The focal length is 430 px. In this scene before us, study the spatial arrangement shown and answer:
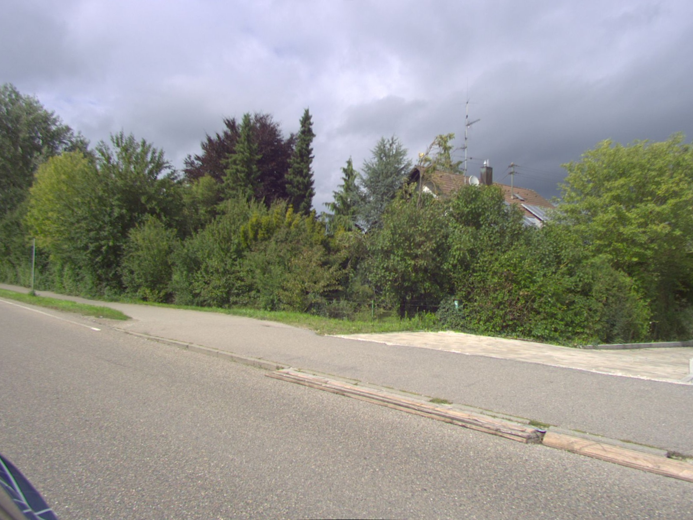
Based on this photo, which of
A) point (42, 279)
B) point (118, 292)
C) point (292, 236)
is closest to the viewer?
point (292, 236)

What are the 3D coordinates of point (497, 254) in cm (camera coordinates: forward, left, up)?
(1203, -423, 16)

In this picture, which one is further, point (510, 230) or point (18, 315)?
point (18, 315)

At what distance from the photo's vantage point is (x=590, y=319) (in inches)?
469

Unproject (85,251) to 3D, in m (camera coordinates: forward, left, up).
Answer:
(25.75, 15.42, 0.49)

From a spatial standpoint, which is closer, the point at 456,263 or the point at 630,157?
the point at 456,263

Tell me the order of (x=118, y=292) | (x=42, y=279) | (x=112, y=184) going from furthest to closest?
(x=42, y=279), (x=118, y=292), (x=112, y=184)

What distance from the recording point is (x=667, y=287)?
16.4 m

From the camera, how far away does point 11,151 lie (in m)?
46.4

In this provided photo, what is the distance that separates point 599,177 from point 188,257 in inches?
689

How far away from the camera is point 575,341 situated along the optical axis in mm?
10892

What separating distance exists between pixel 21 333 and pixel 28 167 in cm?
5046

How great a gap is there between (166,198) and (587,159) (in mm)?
23539

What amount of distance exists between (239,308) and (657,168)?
14855 mm

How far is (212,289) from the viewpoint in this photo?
18.6 meters

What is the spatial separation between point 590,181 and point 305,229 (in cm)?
1282

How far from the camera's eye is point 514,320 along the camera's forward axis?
37.8 ft

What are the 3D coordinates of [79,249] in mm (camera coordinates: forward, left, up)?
(24689, 15153, 596)

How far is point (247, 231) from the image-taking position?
63.3 feet

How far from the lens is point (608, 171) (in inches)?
569

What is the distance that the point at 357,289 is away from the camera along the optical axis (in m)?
18.6

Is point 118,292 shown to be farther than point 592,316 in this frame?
Yes

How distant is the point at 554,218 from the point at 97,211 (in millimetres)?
23408
